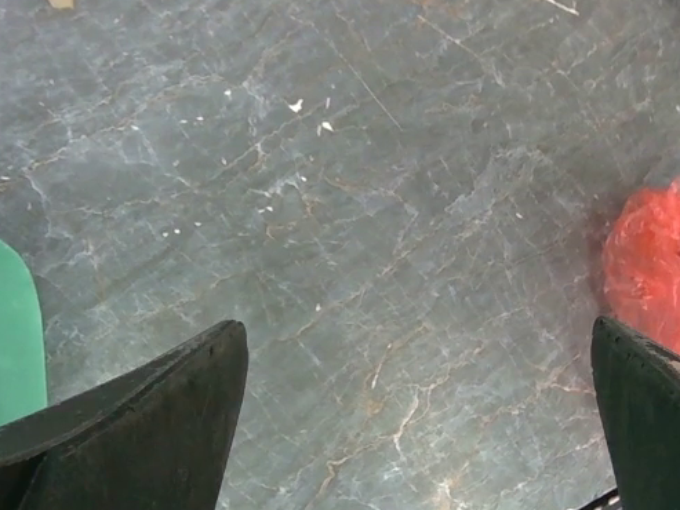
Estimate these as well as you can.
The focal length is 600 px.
Operator: Find the real distance, not the image one, between the point at 671,141 and the point at 293,217.
A: 22 inches B: 13 inches C: 38 inches
Robot: B
Operator: What's the distance between the point at 570,236 and the point at 418,361?
A: 14 inches B: 6 inches
Robot: B
Operator: How much distance lies between the point at 581,82 and the point at 279,342, point to point?
A: 13 inches B: 22 inches
Robot: A
Operator: I need to know: is the point at 279,342 over 20 inches from the camera?
A: No B: Yes
Robot: A
Operator: Find the distance between the point at 581,82 and the camera.
A: 19 inches B: 6 inches C: 10 inches
Robot: A
Operator: What's the z-distance of the point at 293,217 from the camera?
A: 35 inches B: 4 inches C: 16 inches D: 8 inches
Robot: C
Operator: Find the distance between the point at 418,361 and the camera.
A: 54 inches B: 97 inches C: 30 inches D: 16 inches
Robot: D
